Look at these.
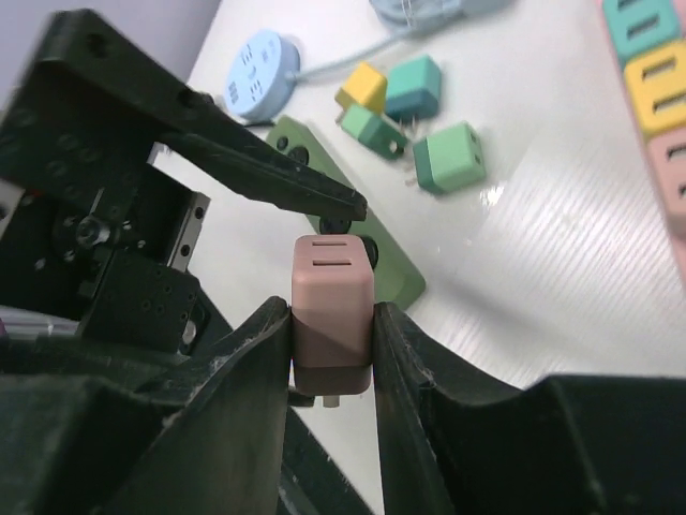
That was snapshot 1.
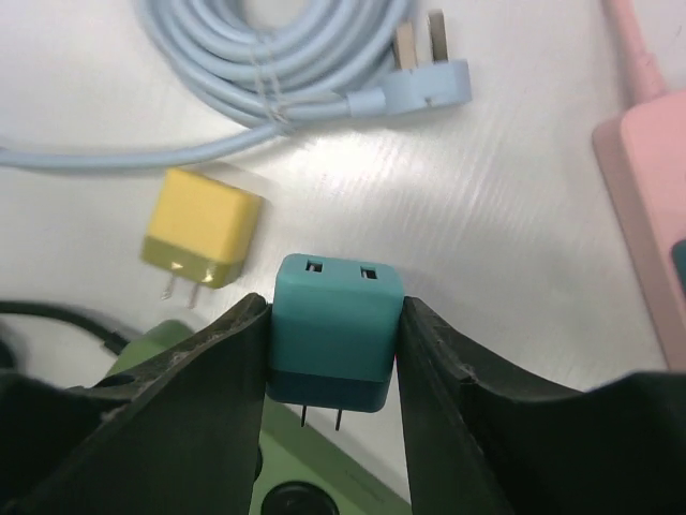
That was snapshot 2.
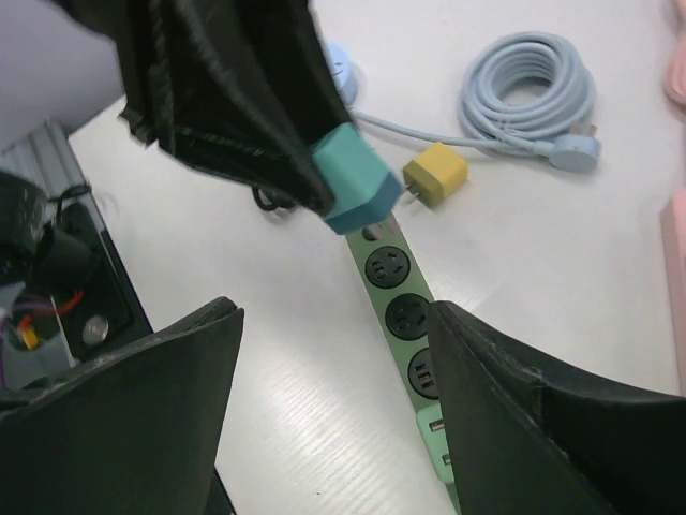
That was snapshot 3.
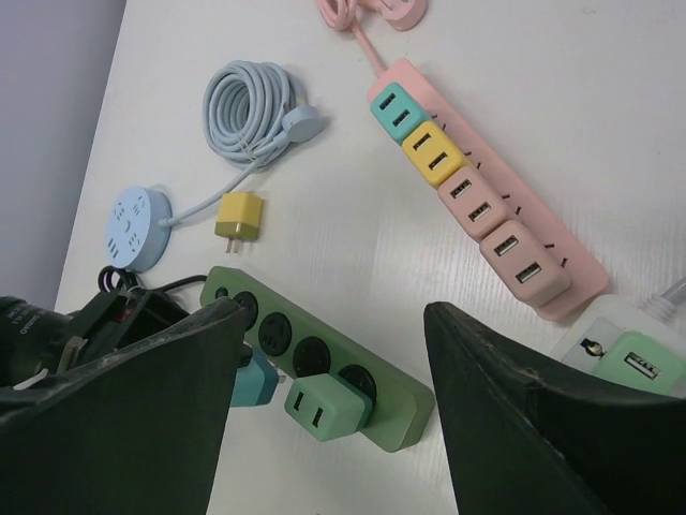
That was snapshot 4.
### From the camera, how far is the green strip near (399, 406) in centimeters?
Roughly 28.2 centimeters from the viewpoint.

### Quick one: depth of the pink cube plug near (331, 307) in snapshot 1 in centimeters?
12.8 centimeters, roughly.

